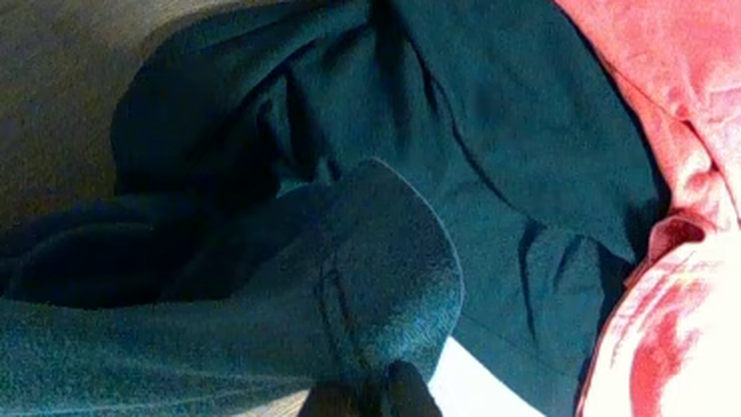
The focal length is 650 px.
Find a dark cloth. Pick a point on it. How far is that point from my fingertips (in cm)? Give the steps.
Where the fingertips would meet: at (365, 396), depth: about 9.5 cm
Dark cloth: at (433, 71), depth: about 30.7 cm
Forward = object depth - fingertip depth = 30.7 - 9.5 = 21.2 cm
Right of the fingertips: about 3.2 cm
Down from the fingertips: about -7.5 cm
Distance = sqrt(forward^2 + right^2 + down^2) = sqrt(21.2^2 + 3.2^2 + (-7.5)^2) = 22.7 cm
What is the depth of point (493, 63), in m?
0.312
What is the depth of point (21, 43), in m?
0.293
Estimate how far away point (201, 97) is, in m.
0.290
